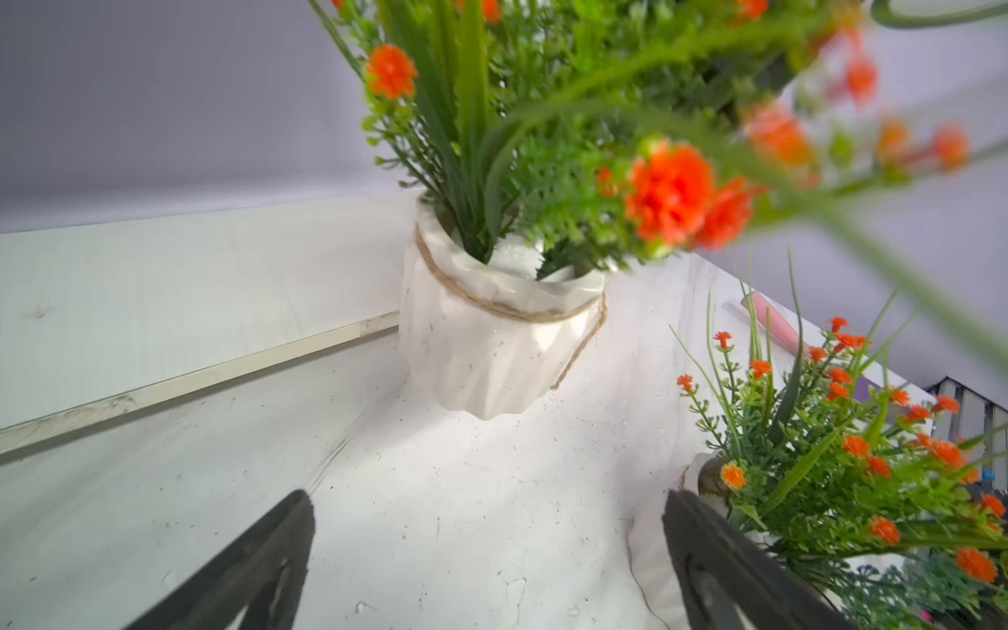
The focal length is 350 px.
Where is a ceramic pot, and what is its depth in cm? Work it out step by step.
Location: (488, 359)
Opposite edges: (401, 292), (570, 358)
Apparent size = √((570 − 401)² + (358 − 292)²) = 181 px
Actual size ≈ 8.2 cm
Depth = focal length × actual size ÷ apparent size = 350 × 8.2 ÷ 181 = 15.9 cm
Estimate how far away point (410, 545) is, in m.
0.232
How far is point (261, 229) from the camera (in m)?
0.342
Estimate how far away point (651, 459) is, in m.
0.313
